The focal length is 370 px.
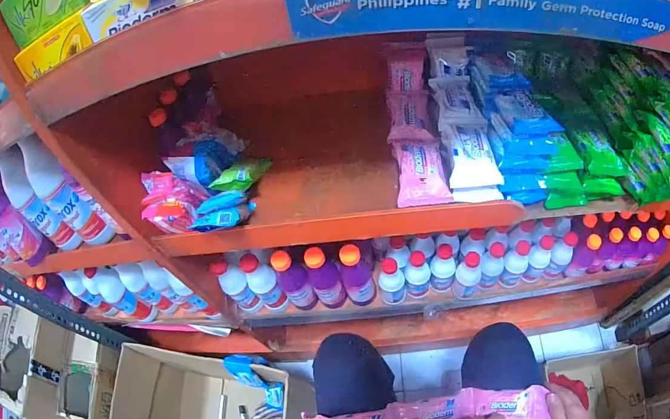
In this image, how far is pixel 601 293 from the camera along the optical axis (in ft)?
2.503

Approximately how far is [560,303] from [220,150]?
885 mm

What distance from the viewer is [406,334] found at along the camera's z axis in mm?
886

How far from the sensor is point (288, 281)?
60.4cm

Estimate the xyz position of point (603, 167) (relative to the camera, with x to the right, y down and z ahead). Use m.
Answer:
(0.324, -0.059, 0.363)

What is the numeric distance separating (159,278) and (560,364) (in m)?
0.986

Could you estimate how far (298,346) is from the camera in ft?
2.974

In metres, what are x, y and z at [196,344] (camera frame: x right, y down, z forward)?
(-0.408, 0.365, 0.943)

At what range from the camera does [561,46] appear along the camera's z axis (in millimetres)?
479

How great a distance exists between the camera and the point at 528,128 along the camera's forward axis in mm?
371

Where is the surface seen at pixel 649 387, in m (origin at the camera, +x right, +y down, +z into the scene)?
(0.707, 0.408, 0.538)

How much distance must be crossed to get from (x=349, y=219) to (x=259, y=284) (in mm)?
264

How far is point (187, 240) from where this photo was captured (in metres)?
0.463

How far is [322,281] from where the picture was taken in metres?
0.604

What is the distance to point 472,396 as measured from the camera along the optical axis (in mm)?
457

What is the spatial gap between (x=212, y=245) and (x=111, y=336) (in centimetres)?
56.1

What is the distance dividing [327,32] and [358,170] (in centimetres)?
27.2

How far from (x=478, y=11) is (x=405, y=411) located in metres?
0.485
